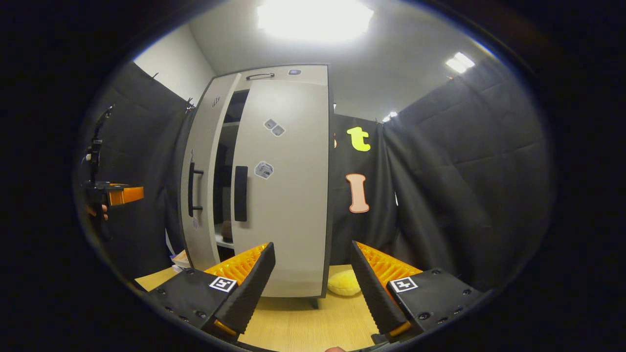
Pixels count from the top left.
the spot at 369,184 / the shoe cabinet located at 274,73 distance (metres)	0.937
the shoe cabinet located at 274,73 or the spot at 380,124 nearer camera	shoe cabinet located at 274,73
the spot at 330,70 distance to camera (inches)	17.8
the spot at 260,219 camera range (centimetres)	34.3
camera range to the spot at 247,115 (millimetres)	349
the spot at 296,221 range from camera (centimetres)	37.0
